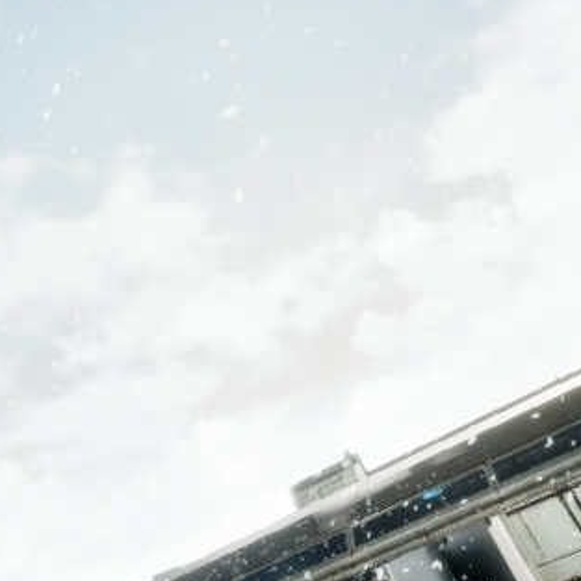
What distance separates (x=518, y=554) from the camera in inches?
499

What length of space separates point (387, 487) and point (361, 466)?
3.55m

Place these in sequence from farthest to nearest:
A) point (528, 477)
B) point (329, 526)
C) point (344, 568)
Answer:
1. point (329, 526)
2. point (344, 568)
3. point (528, 477)

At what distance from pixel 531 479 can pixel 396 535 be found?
3179mm

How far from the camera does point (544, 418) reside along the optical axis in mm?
15100

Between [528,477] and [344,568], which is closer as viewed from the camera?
[528,477]

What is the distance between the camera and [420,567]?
12.9m

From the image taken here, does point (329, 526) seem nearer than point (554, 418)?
No

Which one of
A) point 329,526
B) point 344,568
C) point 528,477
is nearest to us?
point 528,477

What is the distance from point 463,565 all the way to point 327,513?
4.62 meters

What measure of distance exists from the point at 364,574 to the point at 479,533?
10.1 meters

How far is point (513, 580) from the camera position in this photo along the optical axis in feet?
41.5

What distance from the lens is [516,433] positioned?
15172 millimetres

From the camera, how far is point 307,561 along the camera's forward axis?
835 inches

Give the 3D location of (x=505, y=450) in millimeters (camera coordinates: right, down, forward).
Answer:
(4933, 3711, 14964)

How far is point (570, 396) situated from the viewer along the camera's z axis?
1516cm

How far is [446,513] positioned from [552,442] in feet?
29.5

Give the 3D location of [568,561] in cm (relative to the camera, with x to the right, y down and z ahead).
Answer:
(510, 504, 1221)

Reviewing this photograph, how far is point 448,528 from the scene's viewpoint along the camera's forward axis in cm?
1345

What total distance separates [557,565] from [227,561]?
9.17m

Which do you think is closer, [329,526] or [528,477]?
[528,477]

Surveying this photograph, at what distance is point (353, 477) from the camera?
19782mm

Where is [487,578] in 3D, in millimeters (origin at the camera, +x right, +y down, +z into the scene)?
(3795, 5694, 12814)
